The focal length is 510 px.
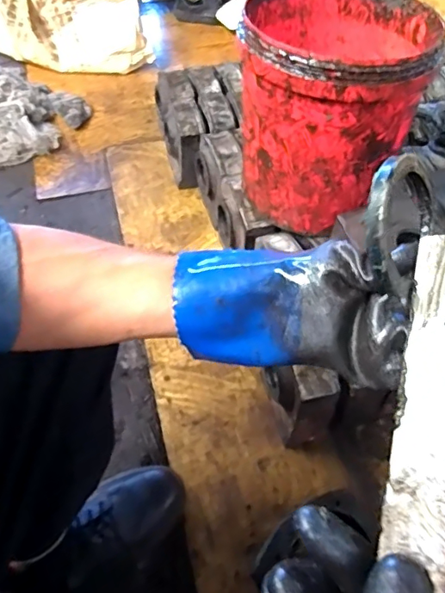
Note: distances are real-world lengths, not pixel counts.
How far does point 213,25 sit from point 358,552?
7.126ft

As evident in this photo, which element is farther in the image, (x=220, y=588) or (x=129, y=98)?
(x=129, y=98)

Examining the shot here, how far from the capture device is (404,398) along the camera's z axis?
0.30 metres

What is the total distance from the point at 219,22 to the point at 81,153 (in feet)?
3.42

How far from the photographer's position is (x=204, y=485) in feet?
2.75

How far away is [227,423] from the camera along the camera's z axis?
902 mm

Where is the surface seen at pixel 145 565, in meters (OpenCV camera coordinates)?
(-0.108, 0.379, 0.786)

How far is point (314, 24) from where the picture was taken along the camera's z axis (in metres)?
0.87

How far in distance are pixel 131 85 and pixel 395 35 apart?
1063mm

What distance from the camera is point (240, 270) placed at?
0.38m

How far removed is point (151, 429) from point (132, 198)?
0.61 m

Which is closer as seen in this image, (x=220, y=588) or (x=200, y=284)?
(x=200, y=284)

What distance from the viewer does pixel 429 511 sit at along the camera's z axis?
274mm

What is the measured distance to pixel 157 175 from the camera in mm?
1327

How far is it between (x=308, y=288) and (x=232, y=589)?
0.57 meters

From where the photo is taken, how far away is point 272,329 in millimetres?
386

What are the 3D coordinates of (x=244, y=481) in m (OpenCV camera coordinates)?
(0.035, 0.288, 0.850)

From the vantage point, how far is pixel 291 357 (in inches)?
15.36

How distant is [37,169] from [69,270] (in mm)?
1078

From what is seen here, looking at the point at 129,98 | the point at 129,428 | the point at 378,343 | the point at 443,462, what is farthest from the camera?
the point at 129,98

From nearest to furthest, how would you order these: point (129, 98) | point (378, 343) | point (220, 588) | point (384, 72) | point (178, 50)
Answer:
point (378, 343)
point (384, 72)
point (220, 588)
point (129, 98)
point (178, 50)

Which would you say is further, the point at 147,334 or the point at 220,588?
the point at 220,588

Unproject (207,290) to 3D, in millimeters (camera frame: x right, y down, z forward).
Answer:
(-11, -6, 383)
